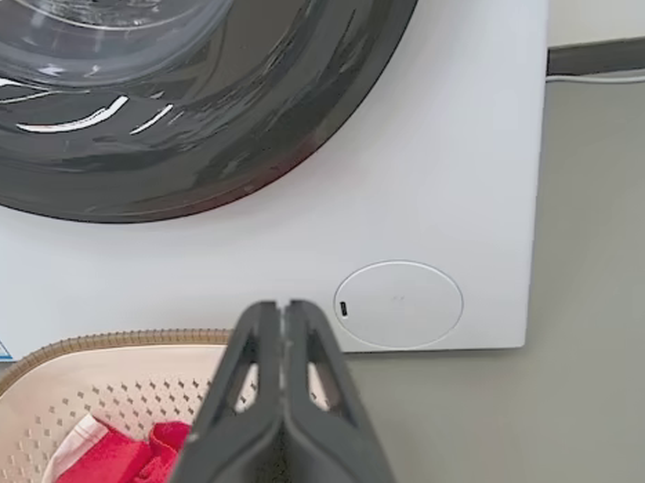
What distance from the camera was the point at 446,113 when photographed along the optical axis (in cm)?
53.0

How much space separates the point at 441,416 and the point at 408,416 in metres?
0.031

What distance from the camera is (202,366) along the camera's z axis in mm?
566

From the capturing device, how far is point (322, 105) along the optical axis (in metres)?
0.495

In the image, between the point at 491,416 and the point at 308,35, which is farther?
the point at 491,416

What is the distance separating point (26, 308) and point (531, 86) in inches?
21.37

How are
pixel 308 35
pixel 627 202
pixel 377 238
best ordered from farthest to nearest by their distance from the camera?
pixel 627 202
pixel 377 238
pixel 308 35

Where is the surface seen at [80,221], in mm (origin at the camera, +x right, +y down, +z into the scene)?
(-207, -17, 571)

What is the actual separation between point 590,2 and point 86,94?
2.965ft

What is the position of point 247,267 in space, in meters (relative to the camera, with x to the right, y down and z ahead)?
(-0.072, 0.025, 0.649)

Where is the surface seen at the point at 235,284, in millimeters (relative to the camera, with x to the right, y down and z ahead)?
(-86, 43, 666)

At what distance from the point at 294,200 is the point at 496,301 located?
0.223 m

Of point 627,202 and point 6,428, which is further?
point 627,202

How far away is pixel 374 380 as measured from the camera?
69.9cm

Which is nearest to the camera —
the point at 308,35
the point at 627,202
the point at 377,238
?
the point at 308,35

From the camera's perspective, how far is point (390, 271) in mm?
643

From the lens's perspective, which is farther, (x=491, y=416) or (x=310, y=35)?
(x=491, y=416)

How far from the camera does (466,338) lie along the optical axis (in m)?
0.701

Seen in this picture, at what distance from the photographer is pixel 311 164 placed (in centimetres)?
56.7

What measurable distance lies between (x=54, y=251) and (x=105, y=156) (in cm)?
17.3

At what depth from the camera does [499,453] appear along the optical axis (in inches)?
24.21

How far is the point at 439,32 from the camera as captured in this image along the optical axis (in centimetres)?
48.7

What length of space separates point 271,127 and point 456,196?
0.575 ft
